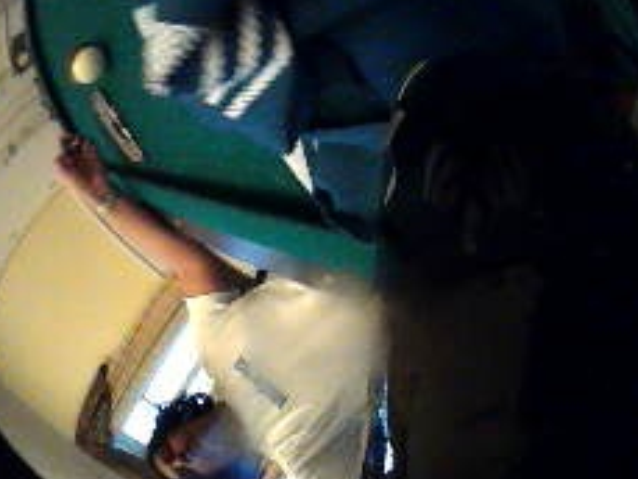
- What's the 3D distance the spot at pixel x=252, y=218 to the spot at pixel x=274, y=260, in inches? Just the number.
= 4.1
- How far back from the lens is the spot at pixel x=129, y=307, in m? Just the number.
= 1.750
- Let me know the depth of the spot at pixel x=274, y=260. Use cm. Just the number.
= 30.1
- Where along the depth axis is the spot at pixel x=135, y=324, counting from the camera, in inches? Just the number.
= 68.6
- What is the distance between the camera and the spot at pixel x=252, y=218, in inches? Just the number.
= 8.3
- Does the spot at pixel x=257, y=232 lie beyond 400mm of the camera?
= no
